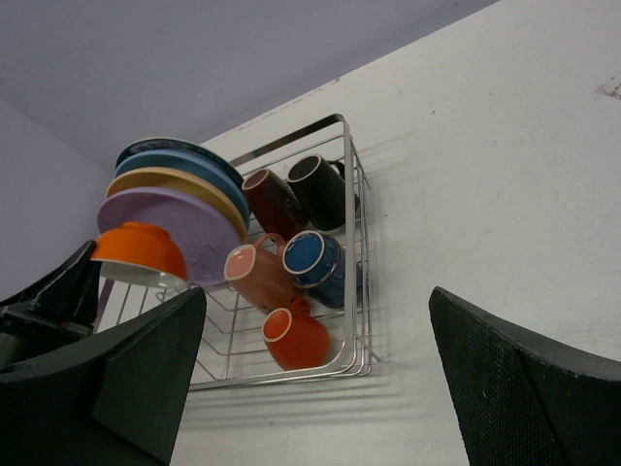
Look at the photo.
Prompt: Holding the camera still, in which sideways direction must the orange bowl at (x=137, y=252) be moved to be centred in the image?
Response: right

Prompt: The orange bowl at (x=137, y=252) stays put; if you carried the brown cup at (x=273, y=201) there, would you move it right or left across the image?
Response: left

Prompt: Determine if the black cup at (x=317, y=186) sits right or left of the orange bowl at (x=137, y=252) in the picture.
Response: right

Prompt: quick one: does the orange cup at (x=296, y=339) have to move left or right to line up with the gripper?
Response: right

